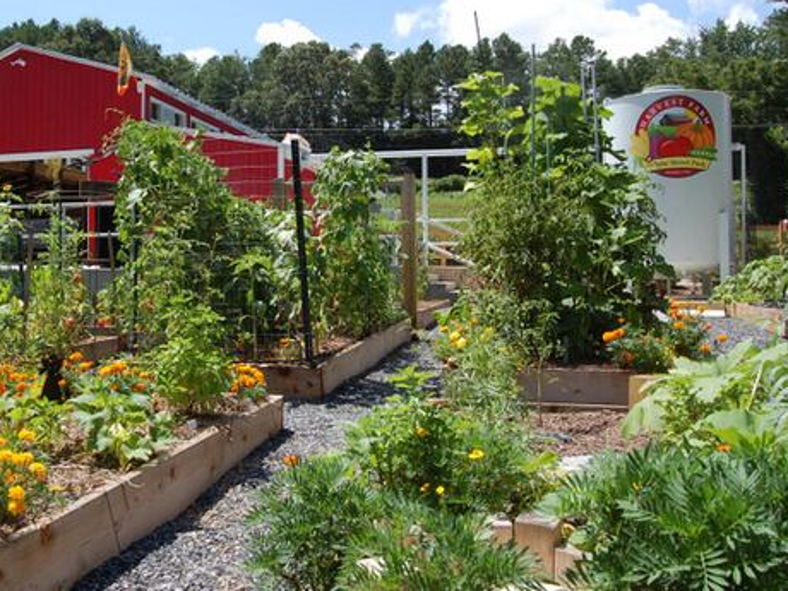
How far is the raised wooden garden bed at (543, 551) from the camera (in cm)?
259.4
